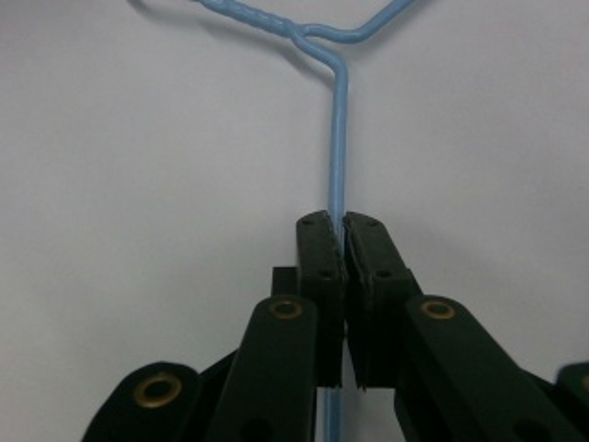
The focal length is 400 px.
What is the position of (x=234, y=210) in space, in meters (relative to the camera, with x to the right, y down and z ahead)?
(-0.018, -0.003, 0.123)

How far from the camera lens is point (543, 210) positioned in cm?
11.2

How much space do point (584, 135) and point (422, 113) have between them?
4.7cm

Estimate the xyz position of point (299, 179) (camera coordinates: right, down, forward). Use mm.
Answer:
(1, -13, 123)

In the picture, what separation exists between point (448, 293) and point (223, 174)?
0.248 feet

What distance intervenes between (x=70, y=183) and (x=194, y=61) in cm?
5.8

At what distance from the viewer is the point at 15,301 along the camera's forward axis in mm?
124

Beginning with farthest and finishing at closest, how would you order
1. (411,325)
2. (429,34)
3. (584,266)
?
(429,34), (584,266), (411,325)

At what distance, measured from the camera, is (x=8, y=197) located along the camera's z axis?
0.134 meters

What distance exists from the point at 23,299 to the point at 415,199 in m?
0.123

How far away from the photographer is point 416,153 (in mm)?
121

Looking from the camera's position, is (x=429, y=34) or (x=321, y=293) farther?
(x=429, y=34)

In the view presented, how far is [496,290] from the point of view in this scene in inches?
4.26

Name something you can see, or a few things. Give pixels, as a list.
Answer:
- hanger [335,139]

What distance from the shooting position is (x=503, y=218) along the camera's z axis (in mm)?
113

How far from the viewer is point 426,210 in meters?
0.116

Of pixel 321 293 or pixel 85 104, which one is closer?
pixel 321 293

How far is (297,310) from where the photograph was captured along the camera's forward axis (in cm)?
6.7
